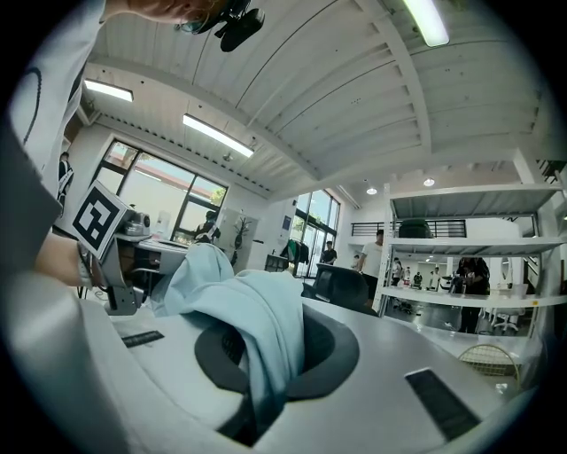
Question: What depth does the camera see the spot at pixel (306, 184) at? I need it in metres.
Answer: 2.86 meters

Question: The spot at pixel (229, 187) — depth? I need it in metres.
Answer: 3.46 meters

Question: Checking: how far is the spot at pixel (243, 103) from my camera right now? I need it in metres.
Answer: 1.44 meters

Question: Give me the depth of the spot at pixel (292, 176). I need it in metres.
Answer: 3.00 meters

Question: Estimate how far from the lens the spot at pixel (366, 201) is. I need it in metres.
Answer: 7.17 meters

